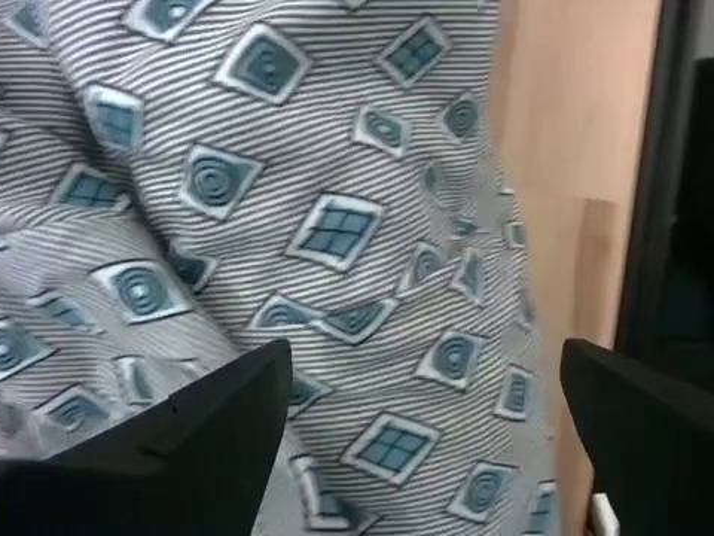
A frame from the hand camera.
1. For alignment with the grey patterned cloth at (278,224), would you move the gripper left or right?
(A) right
(B) left
(B) left
2. How far away along the pointing direction is the grey patterned cloth at (278,224) from the gripper fingertips?
0.018 meters
